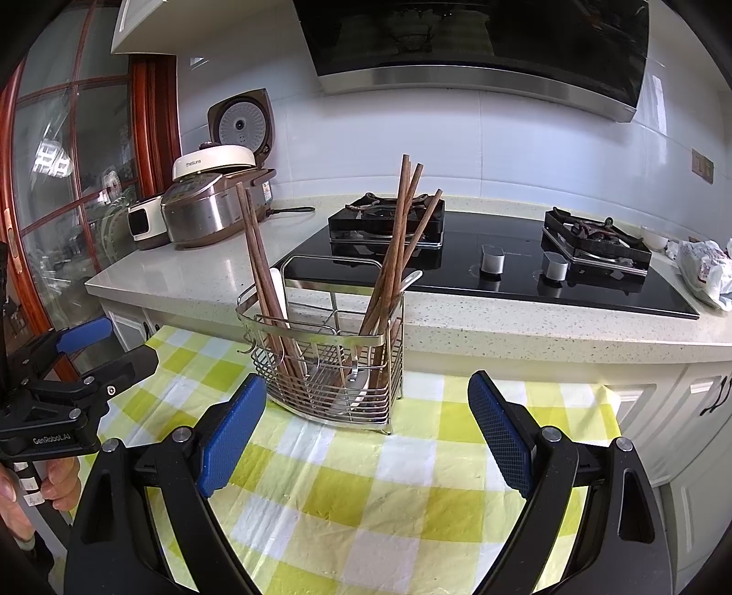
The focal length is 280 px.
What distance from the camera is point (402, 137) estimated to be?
2.351 feet

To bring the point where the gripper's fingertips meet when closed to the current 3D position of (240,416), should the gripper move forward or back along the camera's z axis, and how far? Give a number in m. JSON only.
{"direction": "back", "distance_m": 0.042}

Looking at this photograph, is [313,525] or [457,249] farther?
[457,249]

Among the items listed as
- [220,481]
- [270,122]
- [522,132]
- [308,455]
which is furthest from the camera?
[270,122]

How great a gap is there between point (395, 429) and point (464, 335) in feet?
0.428

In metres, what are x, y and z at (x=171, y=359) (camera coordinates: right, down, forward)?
(-0.349, 0.100, 0.407)

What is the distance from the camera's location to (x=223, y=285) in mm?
425

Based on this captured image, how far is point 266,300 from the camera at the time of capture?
283 mm

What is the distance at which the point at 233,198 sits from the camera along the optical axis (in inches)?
24.84

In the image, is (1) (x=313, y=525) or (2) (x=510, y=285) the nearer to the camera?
(1) (x=313, y=525)

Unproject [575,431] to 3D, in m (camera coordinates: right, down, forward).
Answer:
(0.251, 0.156, 0.246)

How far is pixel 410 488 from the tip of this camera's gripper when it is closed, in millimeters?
181

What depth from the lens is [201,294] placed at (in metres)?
0.404

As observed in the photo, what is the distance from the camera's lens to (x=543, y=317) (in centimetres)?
29.3

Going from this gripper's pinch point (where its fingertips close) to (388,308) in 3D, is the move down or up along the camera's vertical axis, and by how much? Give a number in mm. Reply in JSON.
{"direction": "up", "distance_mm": 31}

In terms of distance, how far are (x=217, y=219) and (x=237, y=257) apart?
0.174 m

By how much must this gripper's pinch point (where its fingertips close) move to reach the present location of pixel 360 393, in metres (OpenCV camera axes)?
(-0.008, 0.055, 0.144)

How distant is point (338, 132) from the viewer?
0.752 metres

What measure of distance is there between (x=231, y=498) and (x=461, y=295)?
0.365 meters

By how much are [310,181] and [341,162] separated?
0.128 meters

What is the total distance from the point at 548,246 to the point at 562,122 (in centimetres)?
45.0

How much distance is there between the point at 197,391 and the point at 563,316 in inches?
20.10

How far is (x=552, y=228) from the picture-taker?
520mm

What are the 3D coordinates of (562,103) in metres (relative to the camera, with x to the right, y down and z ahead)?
(0.544, -0.558, 0.496)

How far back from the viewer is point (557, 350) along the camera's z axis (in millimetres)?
268

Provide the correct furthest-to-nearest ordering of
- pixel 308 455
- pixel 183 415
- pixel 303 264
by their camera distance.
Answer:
pixel 303 264, pixel 183 415, pixel 308 455

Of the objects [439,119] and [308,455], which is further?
[439,119]
